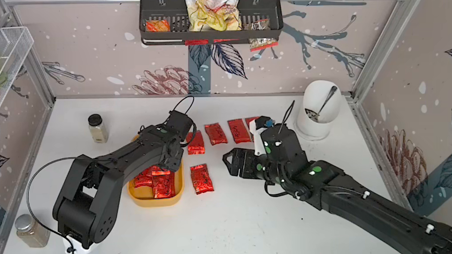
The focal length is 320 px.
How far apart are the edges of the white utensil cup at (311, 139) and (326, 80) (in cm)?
20.1
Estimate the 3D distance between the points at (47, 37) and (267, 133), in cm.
82.6
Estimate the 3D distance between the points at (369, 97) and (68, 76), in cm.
114.1
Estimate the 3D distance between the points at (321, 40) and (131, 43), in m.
0.660
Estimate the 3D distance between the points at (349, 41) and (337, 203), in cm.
78.1
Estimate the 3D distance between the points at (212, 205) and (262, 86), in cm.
53.6
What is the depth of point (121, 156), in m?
0.601
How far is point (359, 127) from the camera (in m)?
1.139
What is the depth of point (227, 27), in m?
0.893
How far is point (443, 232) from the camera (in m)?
0.448
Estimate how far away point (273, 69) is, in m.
1.206
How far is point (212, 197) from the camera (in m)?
0.960
